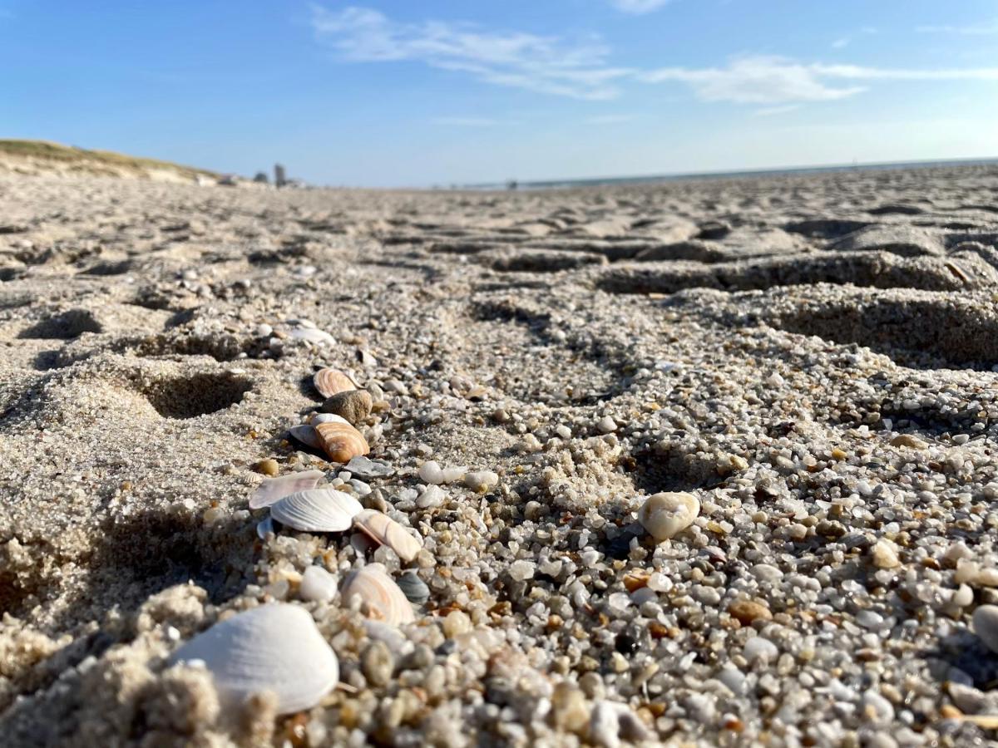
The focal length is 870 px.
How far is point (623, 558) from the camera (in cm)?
15.2
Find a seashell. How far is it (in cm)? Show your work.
Pixel: (268, 656)
Endpoints: (181, 647), (338, 668)
Size in pixels = √((338 − 181)² + (668 − 647)²) = 158 px
Actual size ≈ 2.0 cm
Depth = focal length × actual size ÷ size in pixels = 870 × 2.0 ÷ 158 = 11.0 cm
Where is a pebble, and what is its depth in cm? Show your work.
Pixel: (668, 514)
Endpoints: (640, 523), (699, 503)
Size in pixels = √((699 − 640)² + (523 − 503)²) = 62 px
Actual size ≈ 1.1 cm
Depth = focal length × actual size ÷ size in pixels = 870 × 1.1 ÷ 62 = 15.4 cm
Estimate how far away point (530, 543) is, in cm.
15.8
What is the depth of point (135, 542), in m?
0.156
